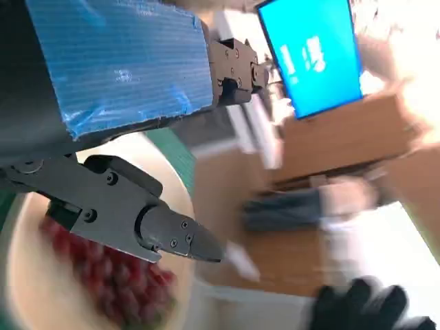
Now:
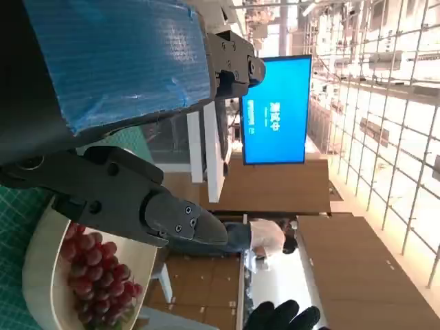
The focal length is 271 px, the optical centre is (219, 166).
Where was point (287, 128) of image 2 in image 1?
[334, 64]
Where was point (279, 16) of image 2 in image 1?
out of view
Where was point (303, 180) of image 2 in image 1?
[372, 123]
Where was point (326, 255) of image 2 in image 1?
[420, 199]
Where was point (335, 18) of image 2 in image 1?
out of view
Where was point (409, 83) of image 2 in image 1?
out of view
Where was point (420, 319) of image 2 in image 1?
out of view
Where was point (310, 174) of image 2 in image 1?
[379, 114]
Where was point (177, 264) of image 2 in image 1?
[254, 239]
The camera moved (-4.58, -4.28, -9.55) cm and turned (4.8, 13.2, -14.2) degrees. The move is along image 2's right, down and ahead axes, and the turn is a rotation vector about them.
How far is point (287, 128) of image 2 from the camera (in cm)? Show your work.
In image 1: (334, 64)
Lens distortion: small
Corrected for the turn = (334, 64) rotated by (-4.8, -13.2, 14.2) degrees = (281, 116)
Disparity in y = 116 − 128 = -12 px
Pixels from centre = 116 − 166 = -50 px
Depth = (focal length × move down − pixels from centre × move ahead) / disparity = (271 × (-4.28) − (-50) × (-9.55)) / (-12) = (-1159.88 − 477.5) / (-12) = -1637.38 / (-12) = 136.4 cm
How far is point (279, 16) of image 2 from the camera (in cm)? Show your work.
In image 1: out of view, so can't triangulate
Depth by eye ≈ 436.3 cm
